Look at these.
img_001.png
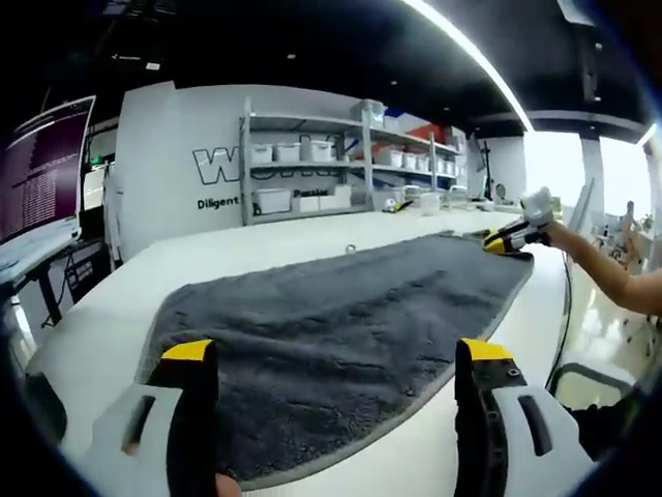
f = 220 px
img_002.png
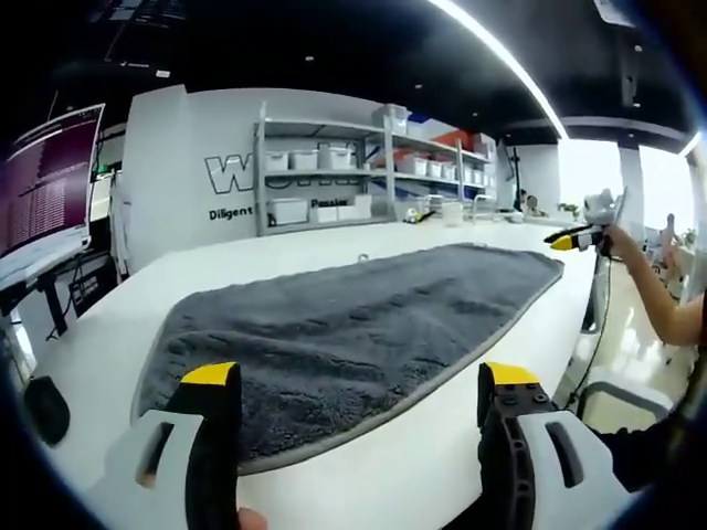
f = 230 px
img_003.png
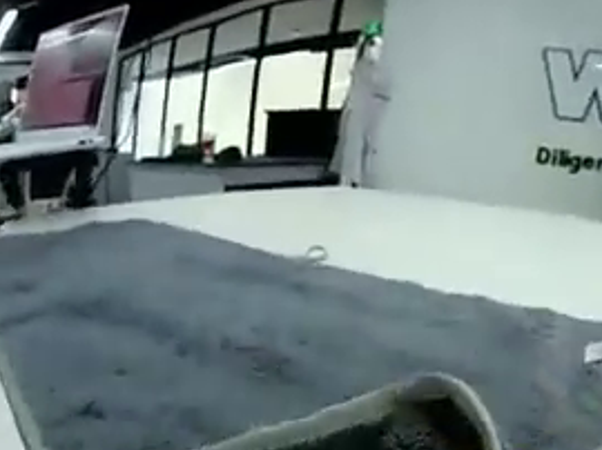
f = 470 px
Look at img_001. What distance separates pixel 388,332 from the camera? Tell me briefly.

Around 18.2 centimetres.

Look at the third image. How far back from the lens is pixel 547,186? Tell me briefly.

Depth: 252.3 centimetres.

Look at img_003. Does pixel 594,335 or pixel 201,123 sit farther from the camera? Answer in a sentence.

It's pixel 201,123.

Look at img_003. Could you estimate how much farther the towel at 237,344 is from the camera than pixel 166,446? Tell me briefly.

About 10.3 centimetres.

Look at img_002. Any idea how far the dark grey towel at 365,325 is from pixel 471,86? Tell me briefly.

About 394.8 centimetres, straight-line.

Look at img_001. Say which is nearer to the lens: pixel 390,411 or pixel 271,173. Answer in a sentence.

That would be pixel 390,411.

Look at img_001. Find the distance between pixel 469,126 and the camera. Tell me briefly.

415.0 centimetres from the camera.

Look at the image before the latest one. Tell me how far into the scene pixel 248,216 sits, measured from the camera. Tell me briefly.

Around 251.2 centimetres.

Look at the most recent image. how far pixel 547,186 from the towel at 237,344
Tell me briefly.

271.3 centimetres or so.

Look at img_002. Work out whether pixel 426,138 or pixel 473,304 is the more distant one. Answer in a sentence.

Pixel 426,138 sits farther back.

